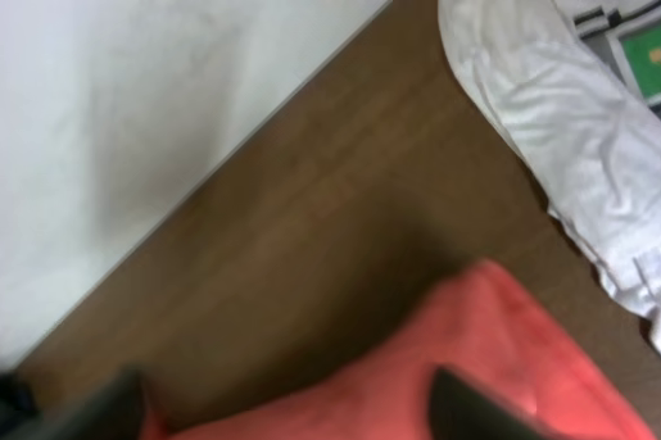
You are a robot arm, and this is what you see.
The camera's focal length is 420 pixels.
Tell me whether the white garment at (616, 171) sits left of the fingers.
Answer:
No.
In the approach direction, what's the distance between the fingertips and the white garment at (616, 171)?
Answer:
236 mm.
